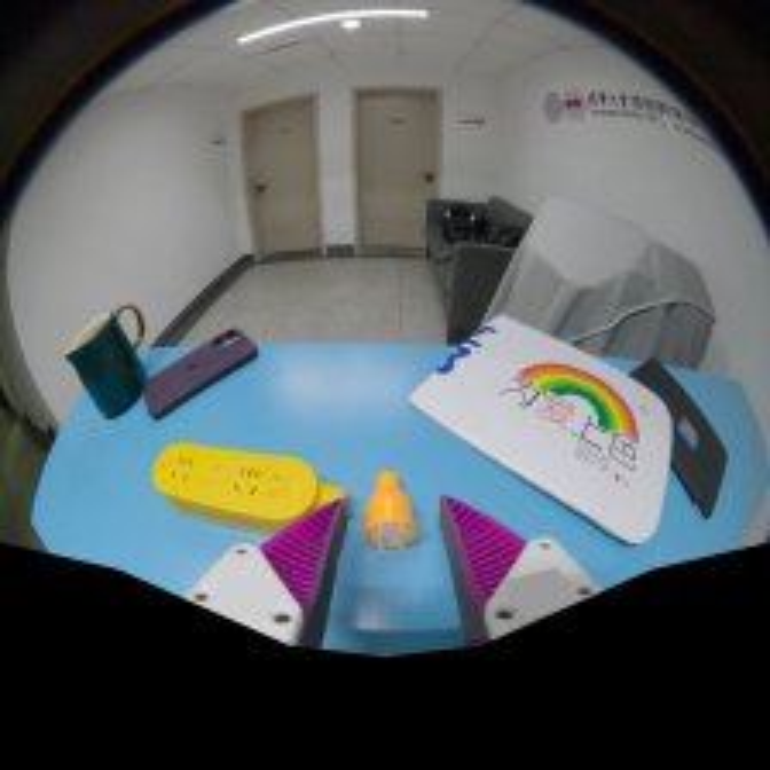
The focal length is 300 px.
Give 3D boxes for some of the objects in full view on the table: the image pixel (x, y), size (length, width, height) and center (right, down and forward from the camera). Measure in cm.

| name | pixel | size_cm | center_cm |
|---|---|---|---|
| orange plug | [390, 524] | [5.1, 3.3, 4.0] | [0.6, 9.0, 19.5] |

